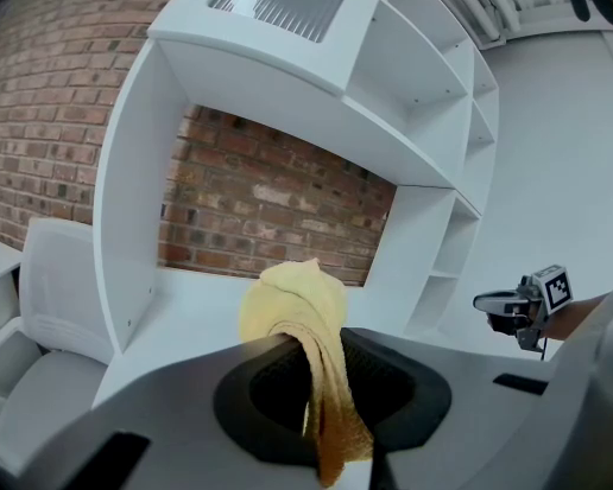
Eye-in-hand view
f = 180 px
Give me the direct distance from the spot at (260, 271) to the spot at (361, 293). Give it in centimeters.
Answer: 39.2cm.
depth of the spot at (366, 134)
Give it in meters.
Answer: 0.311m.
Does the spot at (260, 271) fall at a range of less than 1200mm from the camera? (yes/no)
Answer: Yes.
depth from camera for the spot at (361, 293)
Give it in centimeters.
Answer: 67.0cm.
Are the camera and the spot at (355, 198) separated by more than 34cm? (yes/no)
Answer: Yes.
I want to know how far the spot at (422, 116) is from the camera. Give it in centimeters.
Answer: 47.9cm.
